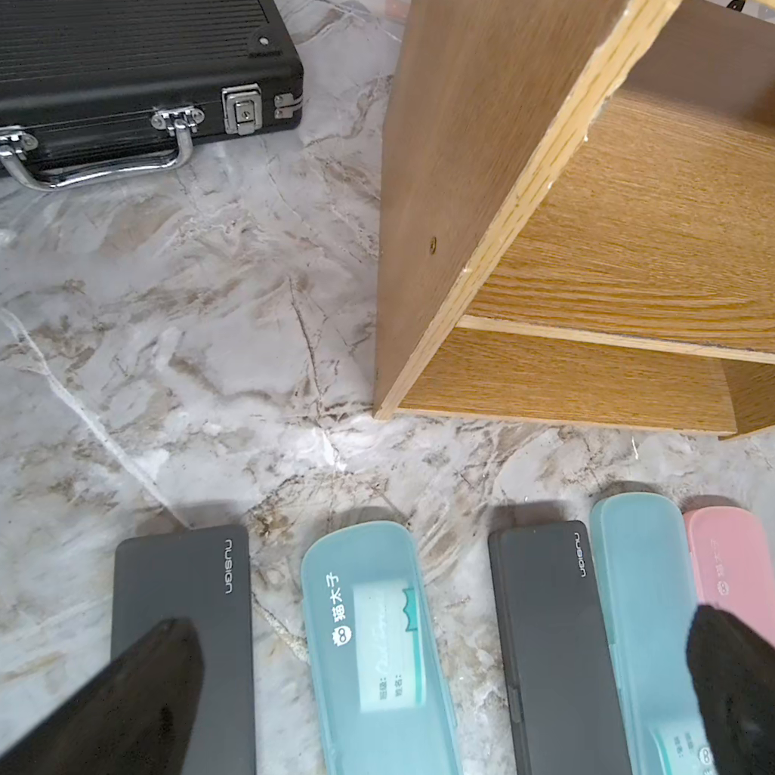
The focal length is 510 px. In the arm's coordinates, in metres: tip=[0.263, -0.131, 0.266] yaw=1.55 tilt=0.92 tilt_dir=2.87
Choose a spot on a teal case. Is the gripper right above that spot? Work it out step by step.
Teal case: at (386, 706)
Where the gripper would land: (324, 605)
Gap right in the image ≈ 0.040 m
Gap up in the image ≈ -0.051 m
Image right, in the arm's axes = (cos(yaw), sin(yaw)) = (cos(1.55), sin(1.55)) = (0.021, 1.000)
Image up, in the arm's axes = (-sin(yaw), cos(yaw)) = (-1.000, 0.021)
Move = gap right · image right + gap up · image up = 0.040 · (0.021, 1.000) + (-0.051) · (-1.000, 0.021) = (0.052, 0.039) m
New position = tip + move = (0.263, -0.131) + (0.052, 0.039) = (0.315, -0.092) m
Length of the move = √(0.052² + 0.039²) = 0.065 m
Lined up (within 0.02 m)? 0.065 ≥ 0.02, so no
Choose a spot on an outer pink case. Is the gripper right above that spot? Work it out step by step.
Outer pink case: at (723, 533)
Where the gripper would land: (324, 605)
Gap right in the image ≈ 0.301 m
Gap up in the image ≈ 0.043 m
Image right, in the arm's axes = (cos(yaw), sin(yaw)) = (cos(1.55), sin(1.55)) = (0.021, 1.000)
Image up, in the arm's axes = (-sin(yaw), cos(yaw)) = (-1.000, 0.021)
Move = gap right · image right + gap up · image up = 0.301 · (0.021, 1.000) + 0.043 · (-1.000, 0.021) = (-0.037, 0.302) m
New position = tip + move = (0.263, -0.131) + (-0.037, 0.302) = (0.226, 0.171) m
Length of the move = √((-0.037)² + 0.302²) = 0.304 m
Lined up (within 0.02 m)? 0.304 ≥ 0.02, so no
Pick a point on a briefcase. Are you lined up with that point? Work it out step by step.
Briefcase: at (43, 33)
Where the gripper would land: (324, 605)
Gap right in the image ≈ -0.210 m
Gap up in the image ≈ 0.317 m
Image right, in the arm's axes = (cos(yaw), sin(yaw)) = (cos(1.55), sin(1.55)) = (0.021, 1.000)
Image up, in the arm's axes = (-sin(yaw), cos(yaw)) = (-1.000, 0.021)
Move = gap right · image right + gap up · image up = -0.210 · (0.021, 1.000) + 0.317 · (-1.000, 0.021) = (-0.321, -0.203) m
New position = tip + move = (0.263, -0.131) + (-0.321, -0.203) = (-0.058, -0.334) m
Length of the move = √((-0.321)² + (-0.203)²) = 0.380 m
Lined up (within 0.02 m)? 0.380 ≥ 0.02, so no
